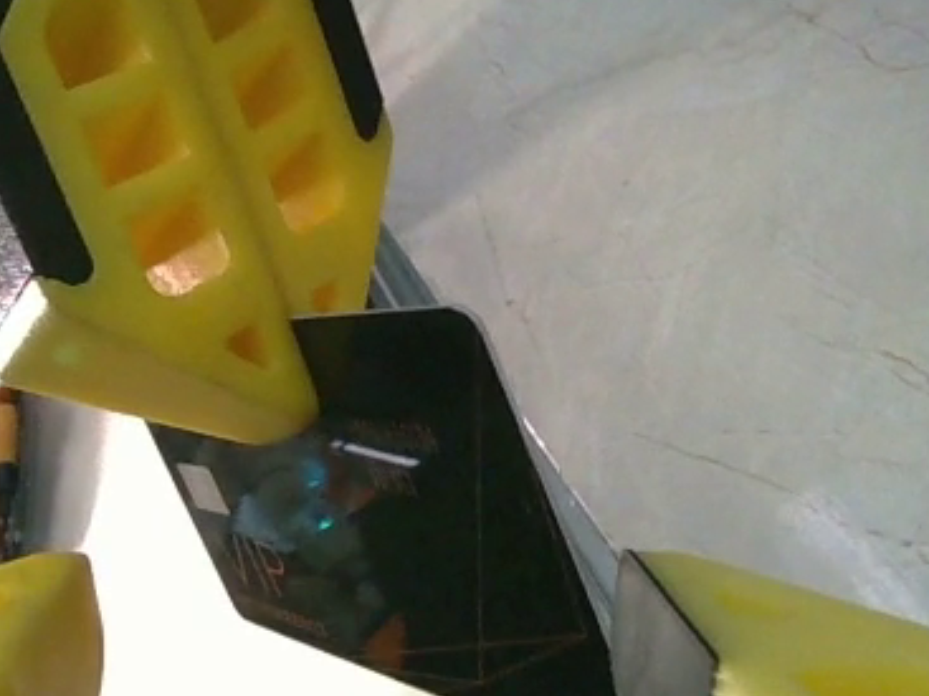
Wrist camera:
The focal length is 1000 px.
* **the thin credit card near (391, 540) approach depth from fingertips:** 0.02 m.
